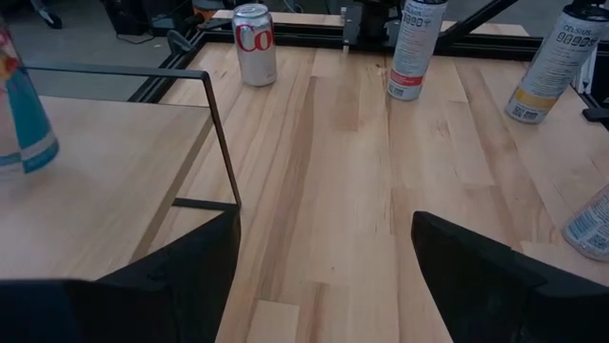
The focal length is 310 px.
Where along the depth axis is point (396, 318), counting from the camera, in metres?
Depth: 0.288 m.

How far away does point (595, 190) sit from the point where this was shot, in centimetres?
I'd say 39.2 cm.

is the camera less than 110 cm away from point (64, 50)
nope

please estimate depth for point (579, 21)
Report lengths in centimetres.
Around 37.6 cm.

